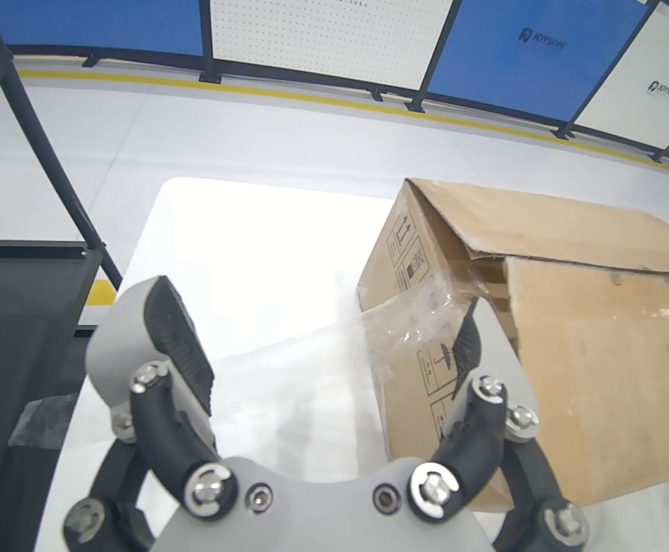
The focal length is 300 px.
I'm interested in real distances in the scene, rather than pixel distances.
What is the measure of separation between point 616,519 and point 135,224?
145.0 centimetres

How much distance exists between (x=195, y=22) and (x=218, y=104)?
52.7 centimetres

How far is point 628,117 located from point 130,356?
12.419 feet

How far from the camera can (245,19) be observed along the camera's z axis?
177.1 centimetres

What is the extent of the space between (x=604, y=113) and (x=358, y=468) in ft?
11.45

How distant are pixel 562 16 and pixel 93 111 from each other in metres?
2.93

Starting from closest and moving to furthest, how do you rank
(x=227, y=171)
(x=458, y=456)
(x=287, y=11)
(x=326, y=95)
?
(x=458, y=456)
(x=227, y=171)
(x=287, y=11)
(x=326, y=95)

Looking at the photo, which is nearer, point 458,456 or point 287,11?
point 458,456

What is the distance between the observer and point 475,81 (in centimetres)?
220.9

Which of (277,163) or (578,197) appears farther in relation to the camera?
(578,197)

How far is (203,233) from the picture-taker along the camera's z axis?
39.2 centimetres

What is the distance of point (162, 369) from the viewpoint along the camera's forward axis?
0.07m

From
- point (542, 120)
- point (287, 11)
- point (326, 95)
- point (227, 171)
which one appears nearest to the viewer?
point (227, 171)

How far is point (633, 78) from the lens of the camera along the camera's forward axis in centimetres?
221.4

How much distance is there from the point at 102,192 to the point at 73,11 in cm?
141.9

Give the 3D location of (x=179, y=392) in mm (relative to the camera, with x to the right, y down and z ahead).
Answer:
(-41, 31, 75)

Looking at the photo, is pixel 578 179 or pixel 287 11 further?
pixel 578 179

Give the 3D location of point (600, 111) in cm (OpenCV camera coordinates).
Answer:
(220.6, -137.0, 244.0)

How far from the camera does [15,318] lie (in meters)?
0.47

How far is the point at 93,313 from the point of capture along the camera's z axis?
919 mm

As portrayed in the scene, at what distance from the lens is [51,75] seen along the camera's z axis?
1.70m

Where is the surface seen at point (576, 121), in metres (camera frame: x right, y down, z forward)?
(2.028, -1.300, 2.504)

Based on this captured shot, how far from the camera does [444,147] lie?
1977 millimetres
